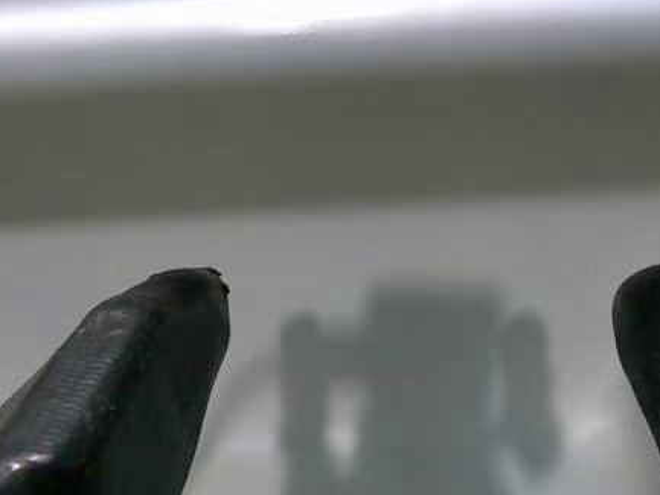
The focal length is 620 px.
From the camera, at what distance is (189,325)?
8.5cm

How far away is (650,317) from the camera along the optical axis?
85 millimetres

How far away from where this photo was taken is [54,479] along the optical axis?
5.9cm

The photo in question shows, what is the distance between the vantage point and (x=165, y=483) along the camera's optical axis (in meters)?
0.077

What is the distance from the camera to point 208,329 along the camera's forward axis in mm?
93

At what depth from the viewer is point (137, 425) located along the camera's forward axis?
69 millimetres

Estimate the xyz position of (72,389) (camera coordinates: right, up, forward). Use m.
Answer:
(-0.026, -0.014, 0.066)

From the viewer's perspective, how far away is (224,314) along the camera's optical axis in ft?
0.332

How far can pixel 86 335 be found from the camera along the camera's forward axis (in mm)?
73

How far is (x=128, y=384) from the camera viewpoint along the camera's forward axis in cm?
6.8
